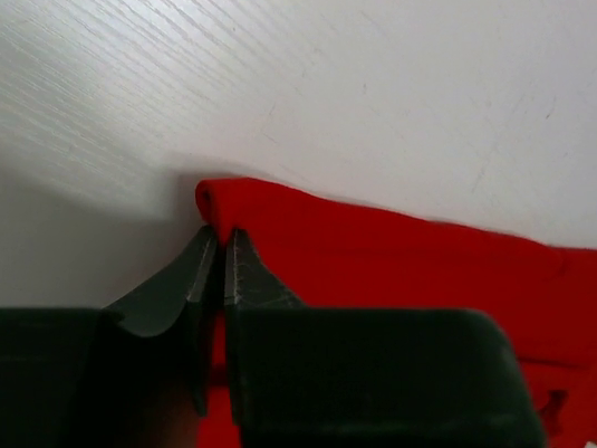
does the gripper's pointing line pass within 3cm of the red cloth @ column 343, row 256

no

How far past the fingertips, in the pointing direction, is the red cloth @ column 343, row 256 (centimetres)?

1.8cm

